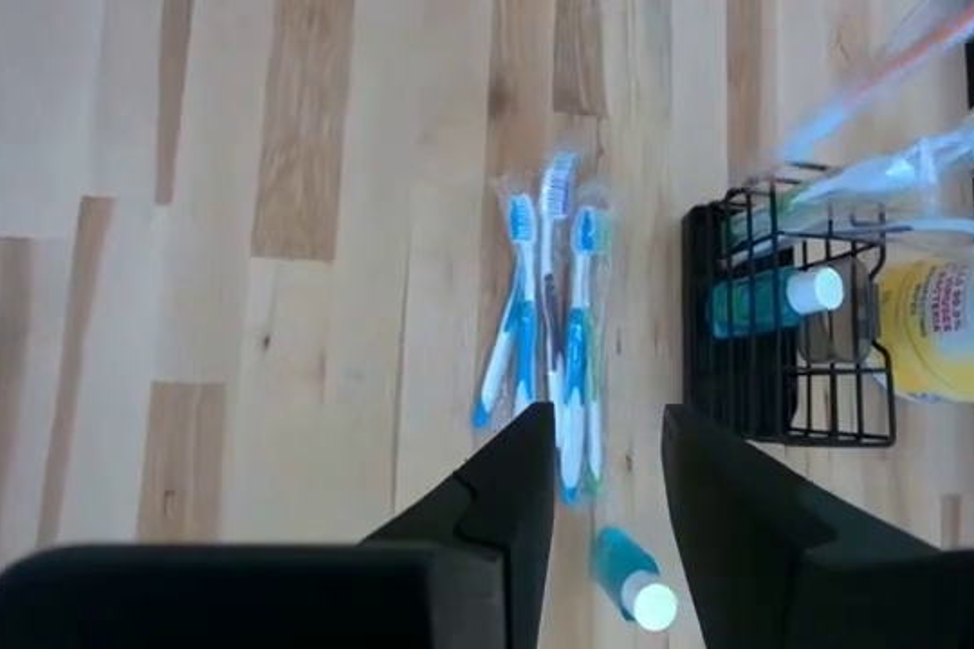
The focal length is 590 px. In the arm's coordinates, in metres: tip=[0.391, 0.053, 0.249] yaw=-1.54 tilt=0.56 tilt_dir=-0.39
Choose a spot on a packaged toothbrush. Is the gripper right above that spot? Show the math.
Packaged toothbrush: at (592, 228)
Going straight down, the gripper lands at: (465, 417)
Gap right in the picture ≈ 0.072 m
Gap up in the picture ≈ 0.115 m
Picture right, in the arm's axes = (cos(yaw), sin(yaw)) = (cos(-1.54), sin(-1.54)) = (0.031, -1.000)
Picture up, in the arm's axes = (-sin(yaw), cos(yaw)) = (1.000, 0.031)
Move = gap right * picture right + gap up * picture up = 0.072 * (0.031, -1.000) + 0.115 * (1.000, 0.031) = (0.117, -0.068) m
New position = tip + move = (0.391, 0.053) + (0.117, -0.068) = (0.508, -0.015) m
Length of the move = sqrt(0.117^2 + (-0.068)^2) = 0.135 m
Lined up (within 0.02 m)? 0.135 >= 0.02, so no
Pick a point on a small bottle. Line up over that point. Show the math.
Small bottle: at (623, 566)
Going straight down, the gripper lands at: (465, 417)
Gap right in the picture ≈ 0.081 m
Gap up in the picture ≈ -0.080 m
Picture right, in the arm's axes = (cos(yaw), sin(yaw)) = (cos(-1.54), sin(-1.54)) = (0.031, -1.000)
Picture up, in the arm's axes = (-sin(yaw), cos(yaw)) = (1.000, 0.031)
Move = gap right * picture right + gap up * picture up = 0.081 * (0.031, -1.000) + (-0.080) * (1.000, 0.031) = (-0.077, -0.083) m
New position = tip + move = (0.391, 0.053) + (-0.077, -0.083) = (0.314, -0.030) m
Length of the move = sqrt((-0.077)^2 + (-0.083)^2) = 0.113 m
Lined up to begin with (within 0.02 m)? 0.113 >= 0.02, so no
